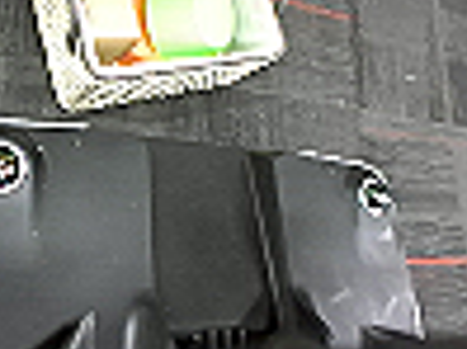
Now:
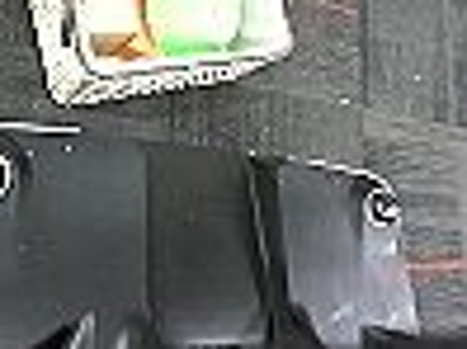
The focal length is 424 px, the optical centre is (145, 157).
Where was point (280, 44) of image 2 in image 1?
[273, 47]
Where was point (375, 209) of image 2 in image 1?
[370, 197]
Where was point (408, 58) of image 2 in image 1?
[401, 60]
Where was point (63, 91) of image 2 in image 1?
[70, 97]
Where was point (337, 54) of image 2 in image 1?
[332, 57]
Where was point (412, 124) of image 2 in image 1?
[408, 124]
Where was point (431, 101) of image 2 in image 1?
[426, 100]
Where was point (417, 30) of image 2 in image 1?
[408, 33]
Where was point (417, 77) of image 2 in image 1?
[410, 78]
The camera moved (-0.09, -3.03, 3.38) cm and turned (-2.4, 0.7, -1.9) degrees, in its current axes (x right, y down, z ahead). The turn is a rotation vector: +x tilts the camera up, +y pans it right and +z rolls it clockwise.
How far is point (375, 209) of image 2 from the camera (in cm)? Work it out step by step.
Same point in image 1: (370, 197)
Lens distortion: small
Without the rotation = (370, 197) rotated by (2.4, -0.7, 1.9) degrees = (362, 186)
Parallax in y = 186 − 209 = -23 px
Pixels from centre = 186 − 157 = 29 px
Depth = (focal length × move down − pixels from centre × move ahead) / parallax = (424 × (-3.03) − 29 × 3.38) / (-23) = (-1284.72 − 98.02) / (-23) = -1382.74 / (-23) = 60.1 cm
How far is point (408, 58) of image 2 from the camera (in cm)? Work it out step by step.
Same point in image 1: (401, 60)
Lens distortion: small
Without the rotation = (401, 60) rotated by (2.4, -0.7, 1.9) degrees = (400, 50)
Parallax in x = 400 − 408 = -8 px, too small to triangulate
Estimated depth ≈ 114.2 cm
